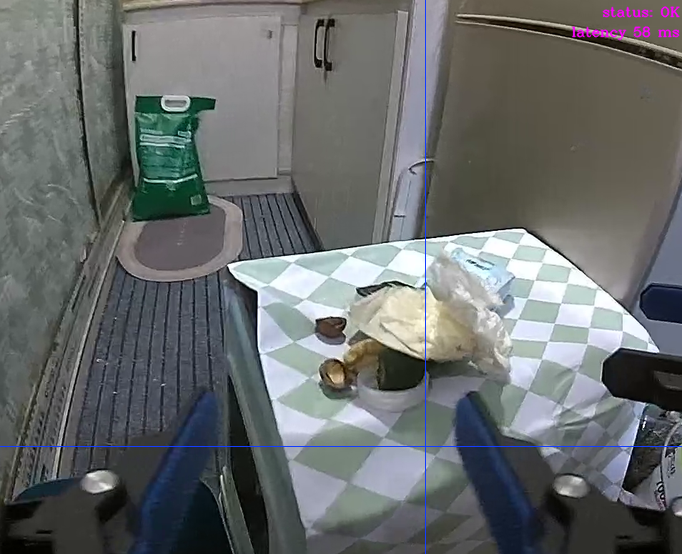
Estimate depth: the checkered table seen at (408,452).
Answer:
21.9 centimeters
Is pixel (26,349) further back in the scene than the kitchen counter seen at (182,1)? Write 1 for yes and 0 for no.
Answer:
0
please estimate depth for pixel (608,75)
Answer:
31.3 centimeters
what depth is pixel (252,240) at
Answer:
132.8 centimeters
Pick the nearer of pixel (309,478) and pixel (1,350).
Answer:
pixel (309,478)
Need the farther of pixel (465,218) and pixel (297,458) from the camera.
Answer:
pixel (465,218)
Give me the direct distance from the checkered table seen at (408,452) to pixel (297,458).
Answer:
6.0 centimeters
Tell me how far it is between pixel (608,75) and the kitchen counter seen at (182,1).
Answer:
133.5 centimeters
